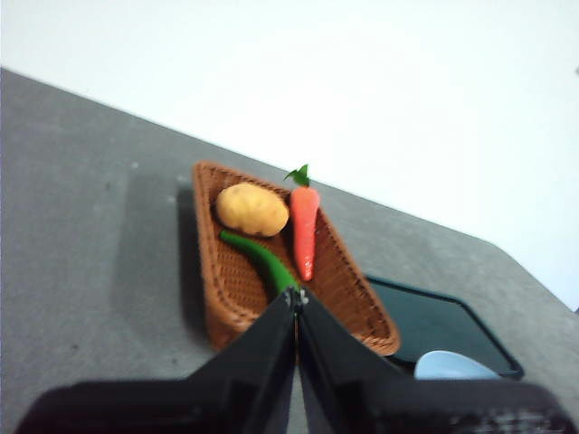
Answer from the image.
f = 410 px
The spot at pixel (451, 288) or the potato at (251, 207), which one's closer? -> the potato at (251, 207)
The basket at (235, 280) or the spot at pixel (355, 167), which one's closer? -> the basket at (235, 280)
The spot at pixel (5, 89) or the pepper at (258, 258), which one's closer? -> the pepper at (258, 258)
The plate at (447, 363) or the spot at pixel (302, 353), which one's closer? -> the spot at pixel (302, 353)
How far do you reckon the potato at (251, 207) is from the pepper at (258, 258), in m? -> 0.069 m
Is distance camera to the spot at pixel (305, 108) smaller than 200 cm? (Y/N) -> Y
